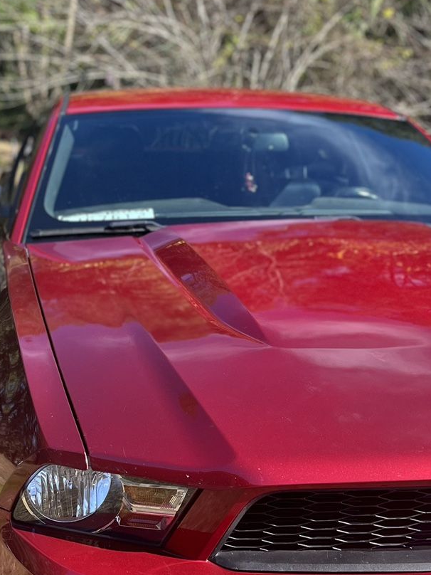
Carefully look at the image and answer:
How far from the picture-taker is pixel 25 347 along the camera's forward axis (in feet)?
7.13

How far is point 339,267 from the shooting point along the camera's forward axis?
102 inches

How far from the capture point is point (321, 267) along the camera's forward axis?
2577 millimetres

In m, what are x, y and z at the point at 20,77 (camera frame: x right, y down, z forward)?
(-2.45, -2.66, 12.91)

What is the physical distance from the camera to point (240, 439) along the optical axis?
5.83 feet

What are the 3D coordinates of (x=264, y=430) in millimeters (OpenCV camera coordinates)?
(88, 255, 1791)

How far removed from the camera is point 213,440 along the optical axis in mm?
1790

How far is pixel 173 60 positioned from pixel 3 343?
28.2ft

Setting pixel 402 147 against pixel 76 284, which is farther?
pixel 402 147

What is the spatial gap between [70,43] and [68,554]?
974cm

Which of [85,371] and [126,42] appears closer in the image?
[85,371]

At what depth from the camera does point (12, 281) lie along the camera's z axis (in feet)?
8.57

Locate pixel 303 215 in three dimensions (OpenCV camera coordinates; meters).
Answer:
(0.28, -0.23, 3.20)

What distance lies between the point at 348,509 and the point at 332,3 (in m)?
9.00

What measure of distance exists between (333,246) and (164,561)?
124 cm

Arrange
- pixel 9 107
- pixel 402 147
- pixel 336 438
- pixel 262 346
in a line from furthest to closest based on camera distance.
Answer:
pixel 9 107
pixel 402 147
pixel 262 346
pixel 336 438

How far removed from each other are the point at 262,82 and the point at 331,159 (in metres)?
7.11

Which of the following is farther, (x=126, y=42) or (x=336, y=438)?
(x=126, y=42)

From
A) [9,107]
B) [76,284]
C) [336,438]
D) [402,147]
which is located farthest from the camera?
[9,107]

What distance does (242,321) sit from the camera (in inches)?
87.2

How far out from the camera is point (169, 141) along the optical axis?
344 centimetres

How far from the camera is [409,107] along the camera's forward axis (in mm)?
10289

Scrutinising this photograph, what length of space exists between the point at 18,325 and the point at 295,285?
656mm
